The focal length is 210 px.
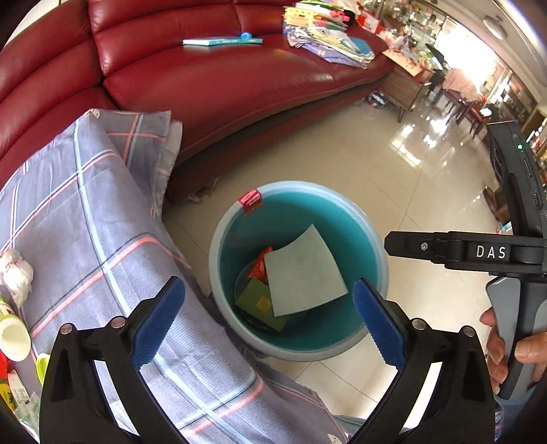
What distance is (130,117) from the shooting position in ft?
1.062

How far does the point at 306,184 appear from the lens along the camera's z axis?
291 mm

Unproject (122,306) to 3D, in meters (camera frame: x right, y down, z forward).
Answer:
(-0.122, 0.072, 0.137)

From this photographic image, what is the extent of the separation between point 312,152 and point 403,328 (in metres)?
0.978

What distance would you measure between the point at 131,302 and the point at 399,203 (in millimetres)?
1096

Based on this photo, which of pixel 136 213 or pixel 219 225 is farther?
pixel 219 225

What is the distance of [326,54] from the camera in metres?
0.651

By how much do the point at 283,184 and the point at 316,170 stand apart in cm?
66.6

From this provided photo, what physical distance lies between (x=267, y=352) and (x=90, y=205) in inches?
9.79

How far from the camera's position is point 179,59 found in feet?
1.624

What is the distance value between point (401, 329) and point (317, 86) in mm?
769

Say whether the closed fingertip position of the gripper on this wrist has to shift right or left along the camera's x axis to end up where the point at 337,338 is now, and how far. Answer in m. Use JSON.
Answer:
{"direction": "right", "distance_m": 0.087}

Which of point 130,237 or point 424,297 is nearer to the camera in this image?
point 130,237

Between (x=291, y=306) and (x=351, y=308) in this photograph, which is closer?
(x=351, y=308)

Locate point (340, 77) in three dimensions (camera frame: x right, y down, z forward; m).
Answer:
(0.308, -0.604, 0.684)

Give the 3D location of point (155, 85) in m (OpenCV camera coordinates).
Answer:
(-0.293, -0.358, 0.409)

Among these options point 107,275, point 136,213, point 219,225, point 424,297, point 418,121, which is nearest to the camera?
point 107,275

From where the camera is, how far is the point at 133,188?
0.214 meters

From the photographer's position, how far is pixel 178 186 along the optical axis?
1.754 ft

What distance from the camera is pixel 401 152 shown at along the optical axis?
1125 millimetres

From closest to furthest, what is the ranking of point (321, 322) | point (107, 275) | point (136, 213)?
point (107, 275) < point (136, 213) < point (321, 322)

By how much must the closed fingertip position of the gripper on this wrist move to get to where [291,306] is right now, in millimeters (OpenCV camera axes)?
(42, 110, 206)

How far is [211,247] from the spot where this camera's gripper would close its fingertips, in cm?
11.5

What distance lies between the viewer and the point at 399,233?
0.429 feet

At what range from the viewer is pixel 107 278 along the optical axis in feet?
0.473

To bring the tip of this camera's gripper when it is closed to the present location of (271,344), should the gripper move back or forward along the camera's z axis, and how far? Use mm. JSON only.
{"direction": "forward", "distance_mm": 65}

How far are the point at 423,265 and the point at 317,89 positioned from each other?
861mm
